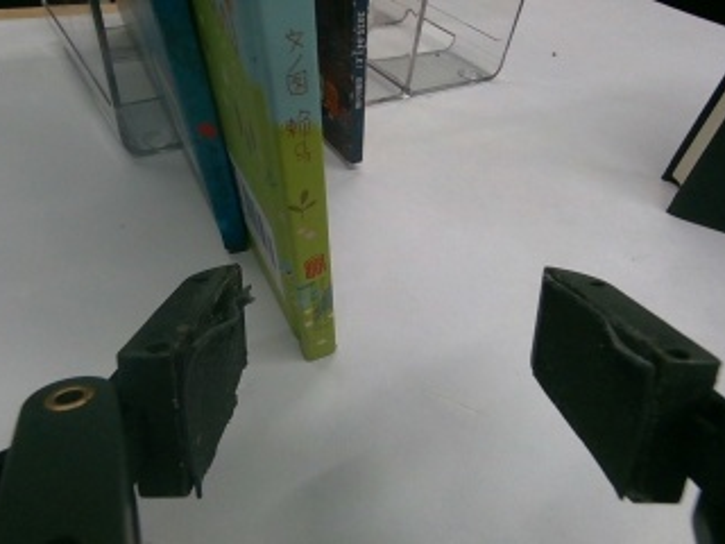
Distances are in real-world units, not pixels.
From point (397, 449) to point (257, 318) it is 6.1cm.
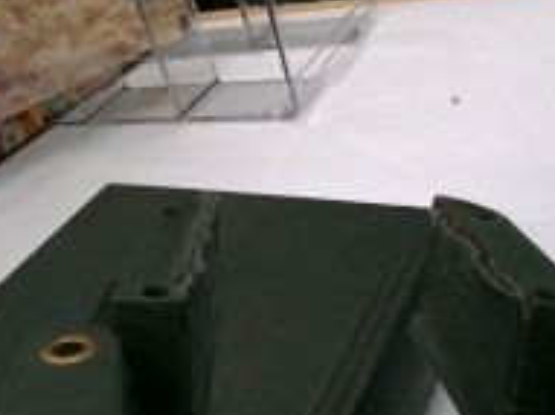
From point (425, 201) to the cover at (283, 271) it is 9.6cm.
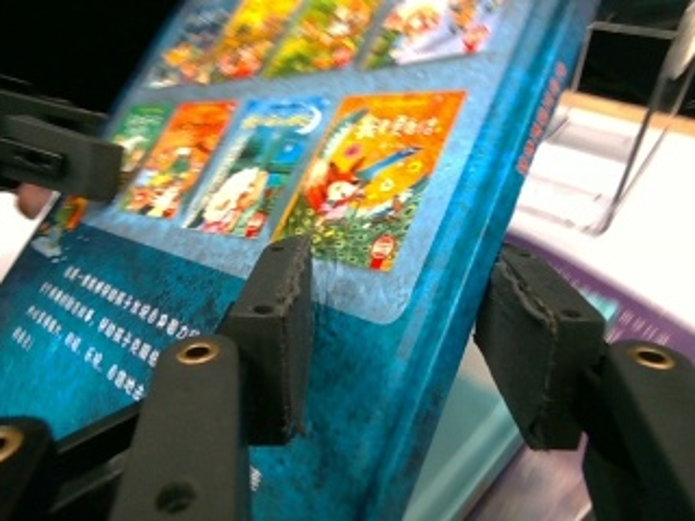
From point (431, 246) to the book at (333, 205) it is 3.2cm.
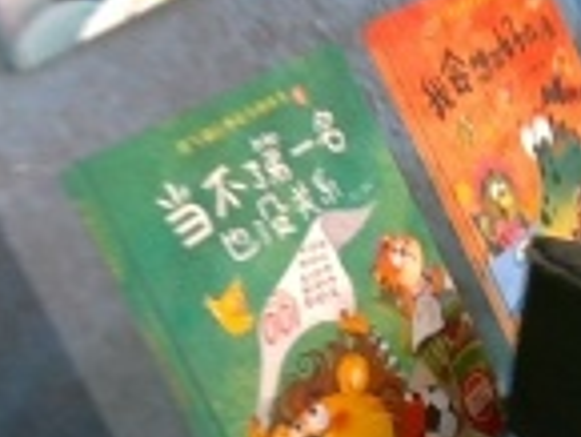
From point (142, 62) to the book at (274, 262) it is 2.7cm.
